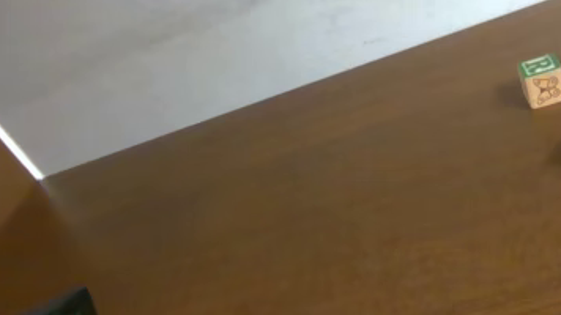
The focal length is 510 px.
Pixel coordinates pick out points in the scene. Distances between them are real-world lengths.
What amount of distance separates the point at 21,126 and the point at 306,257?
516 millimetres

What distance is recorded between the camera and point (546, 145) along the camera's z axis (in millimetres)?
354

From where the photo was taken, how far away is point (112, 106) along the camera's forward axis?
696 millimetres

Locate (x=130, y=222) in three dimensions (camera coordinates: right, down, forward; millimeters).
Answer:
(-150, 66, 552)

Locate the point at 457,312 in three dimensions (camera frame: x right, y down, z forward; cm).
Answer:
(10.0, 8.8, 28.2)

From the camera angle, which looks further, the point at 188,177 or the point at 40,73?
the point at 40,73

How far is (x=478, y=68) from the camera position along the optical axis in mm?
486

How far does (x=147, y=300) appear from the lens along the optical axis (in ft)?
1.409

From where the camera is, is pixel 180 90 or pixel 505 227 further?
pixel 180 90

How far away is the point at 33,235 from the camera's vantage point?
0.630 m

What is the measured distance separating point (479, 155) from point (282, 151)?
0.212m

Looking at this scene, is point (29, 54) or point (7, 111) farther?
point (7, 111)

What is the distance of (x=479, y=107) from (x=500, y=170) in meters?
0.095

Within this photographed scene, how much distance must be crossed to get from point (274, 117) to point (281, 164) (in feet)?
0.365

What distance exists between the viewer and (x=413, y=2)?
22.24 inches

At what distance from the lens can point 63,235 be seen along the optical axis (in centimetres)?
59.4

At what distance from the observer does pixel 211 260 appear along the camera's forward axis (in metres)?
0.432

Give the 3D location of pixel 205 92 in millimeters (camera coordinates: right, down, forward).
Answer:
(-92, -84, 668)

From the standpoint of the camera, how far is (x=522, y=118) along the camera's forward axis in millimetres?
393

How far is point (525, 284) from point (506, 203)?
0.068 m

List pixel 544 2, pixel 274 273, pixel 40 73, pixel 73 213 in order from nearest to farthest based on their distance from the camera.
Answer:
pixel 274 273
pixel 544 2
pixel 73 213
pixel 40 73

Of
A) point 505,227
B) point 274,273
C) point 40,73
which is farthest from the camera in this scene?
point 40,73

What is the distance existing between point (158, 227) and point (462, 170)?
0.967 feet
